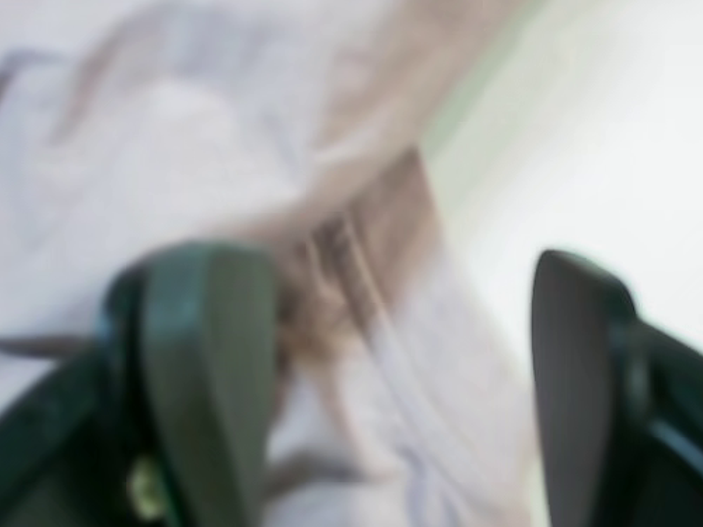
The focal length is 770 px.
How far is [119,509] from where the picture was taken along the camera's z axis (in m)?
0.090

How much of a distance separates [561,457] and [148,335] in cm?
5.4

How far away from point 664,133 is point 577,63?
2.8 centimetres

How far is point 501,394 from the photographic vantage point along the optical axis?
0.501 feet

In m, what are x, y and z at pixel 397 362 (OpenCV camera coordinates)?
(0.010, 0.020, 0.156)

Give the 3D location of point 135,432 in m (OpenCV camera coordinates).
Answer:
(-0.025, 0.020, 0.089)

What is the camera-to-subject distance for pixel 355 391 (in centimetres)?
15.4

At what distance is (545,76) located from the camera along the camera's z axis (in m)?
0.198

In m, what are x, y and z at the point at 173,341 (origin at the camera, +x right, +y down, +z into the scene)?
(-0.020, 0.009, 0.087)

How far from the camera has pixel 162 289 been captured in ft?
0.299

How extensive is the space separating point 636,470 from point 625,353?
0.043 ft

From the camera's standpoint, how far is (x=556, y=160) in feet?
0.622

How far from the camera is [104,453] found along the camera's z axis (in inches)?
3.43

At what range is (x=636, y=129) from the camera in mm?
191

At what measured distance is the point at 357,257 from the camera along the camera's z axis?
0.162 meters
